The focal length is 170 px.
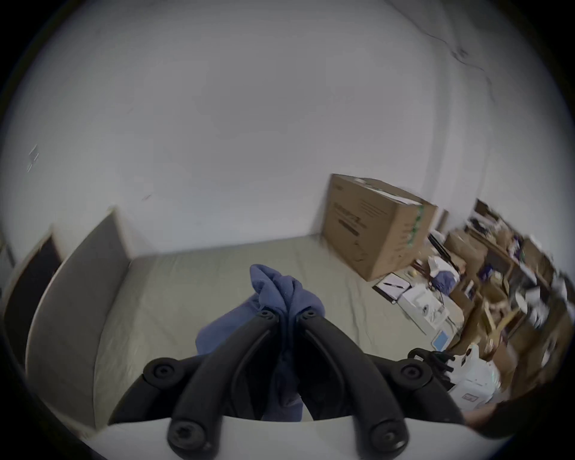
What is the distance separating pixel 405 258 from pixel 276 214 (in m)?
0.951

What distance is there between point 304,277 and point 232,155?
0.814m

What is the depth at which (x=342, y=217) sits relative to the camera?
111.0 centimetres

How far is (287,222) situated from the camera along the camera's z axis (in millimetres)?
1241

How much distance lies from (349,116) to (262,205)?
90.2 cm

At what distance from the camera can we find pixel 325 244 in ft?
4.115

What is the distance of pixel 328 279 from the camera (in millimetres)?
915

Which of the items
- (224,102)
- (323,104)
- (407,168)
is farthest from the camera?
(407,168)

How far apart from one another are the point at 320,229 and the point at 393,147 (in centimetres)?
102.4

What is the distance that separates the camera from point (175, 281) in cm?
78.3

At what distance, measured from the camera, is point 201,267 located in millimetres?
913

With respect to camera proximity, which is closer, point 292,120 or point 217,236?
point 292,120

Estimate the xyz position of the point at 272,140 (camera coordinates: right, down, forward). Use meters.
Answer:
(-0.090, -0.543, 0.935)

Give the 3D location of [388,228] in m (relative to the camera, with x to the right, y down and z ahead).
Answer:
(0.500, -0.012, 0.752)

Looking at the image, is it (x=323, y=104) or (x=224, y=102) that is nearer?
(x=224, y=102)

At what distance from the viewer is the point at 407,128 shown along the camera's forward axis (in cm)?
116.6

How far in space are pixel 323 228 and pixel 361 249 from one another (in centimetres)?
45.0

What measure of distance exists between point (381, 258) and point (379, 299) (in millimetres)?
229

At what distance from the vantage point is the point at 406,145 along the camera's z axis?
1264 mm

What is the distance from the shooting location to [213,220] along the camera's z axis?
1035 millimetres

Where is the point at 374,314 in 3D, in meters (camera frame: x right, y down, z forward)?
(0.426, 0.408, 0.700)

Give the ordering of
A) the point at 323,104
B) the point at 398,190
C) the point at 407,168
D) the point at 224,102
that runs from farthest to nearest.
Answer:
the point at 407,168
the point at 398,190
the point at 323,104
the point at 224,102

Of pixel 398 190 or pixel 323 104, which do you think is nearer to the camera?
pixel 323 104
